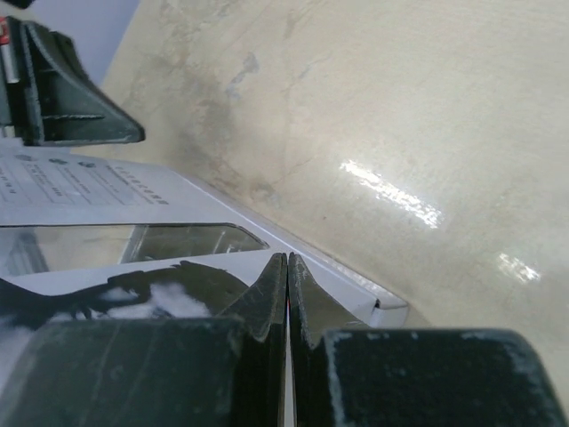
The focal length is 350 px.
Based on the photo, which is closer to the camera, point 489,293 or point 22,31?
point 489,293

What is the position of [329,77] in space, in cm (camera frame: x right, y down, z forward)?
(3.6, -13.5, 33.3)

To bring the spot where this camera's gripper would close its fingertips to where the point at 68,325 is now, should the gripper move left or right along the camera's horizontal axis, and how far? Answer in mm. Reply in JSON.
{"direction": "left", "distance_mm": 20}

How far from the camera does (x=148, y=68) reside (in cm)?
53.3

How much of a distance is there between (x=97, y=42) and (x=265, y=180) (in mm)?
492

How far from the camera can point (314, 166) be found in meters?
0.32

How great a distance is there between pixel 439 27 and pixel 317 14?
0.13m

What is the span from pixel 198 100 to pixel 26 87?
0.634 ft

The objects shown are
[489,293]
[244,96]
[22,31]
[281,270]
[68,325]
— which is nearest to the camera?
[68,325]

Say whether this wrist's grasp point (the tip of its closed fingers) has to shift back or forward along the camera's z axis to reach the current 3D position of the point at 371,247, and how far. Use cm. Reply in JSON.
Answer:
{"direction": "forward", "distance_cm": 13.0}

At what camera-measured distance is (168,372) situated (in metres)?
0.03

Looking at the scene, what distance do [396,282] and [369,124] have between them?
5.31 inches

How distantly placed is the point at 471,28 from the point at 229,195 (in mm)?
264

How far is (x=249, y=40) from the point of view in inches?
16.14

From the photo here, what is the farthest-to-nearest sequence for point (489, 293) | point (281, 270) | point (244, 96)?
point (244, 96) > point (489, 293) > point (281, 270)

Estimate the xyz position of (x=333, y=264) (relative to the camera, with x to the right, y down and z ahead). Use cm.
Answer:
(3.0, 3.3, 25.2)

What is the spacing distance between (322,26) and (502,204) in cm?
24.5

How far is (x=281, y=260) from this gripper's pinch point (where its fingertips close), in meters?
0.02

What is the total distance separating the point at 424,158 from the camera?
0.27 metres

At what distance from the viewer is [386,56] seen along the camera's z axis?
0.30 m

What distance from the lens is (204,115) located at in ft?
1.42

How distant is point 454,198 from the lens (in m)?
0.25

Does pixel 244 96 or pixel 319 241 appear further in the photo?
pixel 244 96

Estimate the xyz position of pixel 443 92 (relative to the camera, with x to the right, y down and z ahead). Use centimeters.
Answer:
(11.7, -9.7, 26.8)

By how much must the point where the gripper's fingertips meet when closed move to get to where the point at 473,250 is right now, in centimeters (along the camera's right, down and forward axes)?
(12.5, 0.3, 8.8)

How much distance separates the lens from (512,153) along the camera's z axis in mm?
234
